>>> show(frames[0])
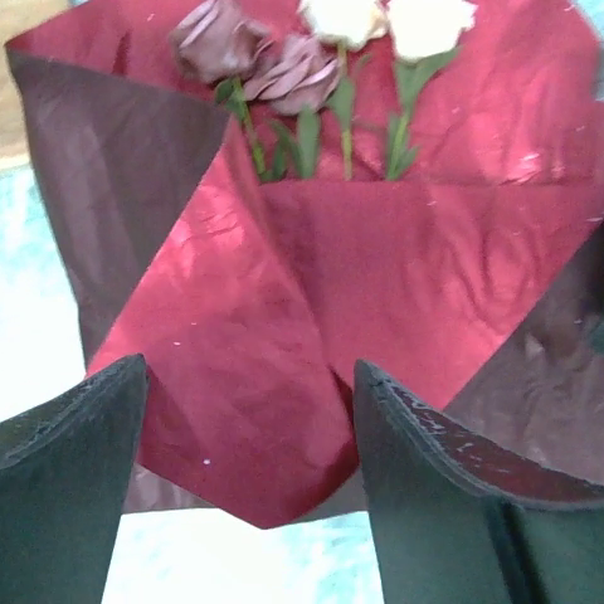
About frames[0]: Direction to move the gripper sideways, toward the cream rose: right.
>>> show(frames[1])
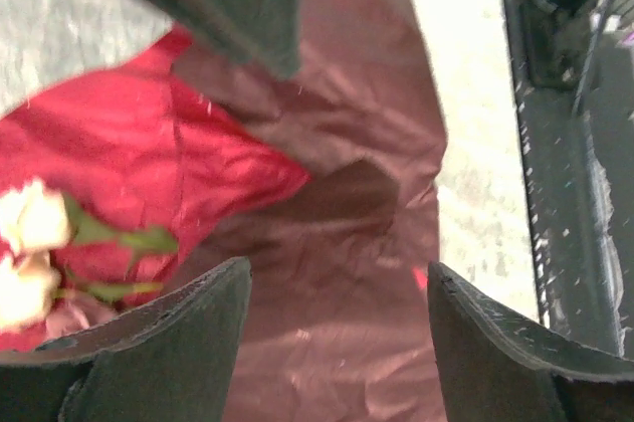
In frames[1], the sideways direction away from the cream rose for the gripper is right.
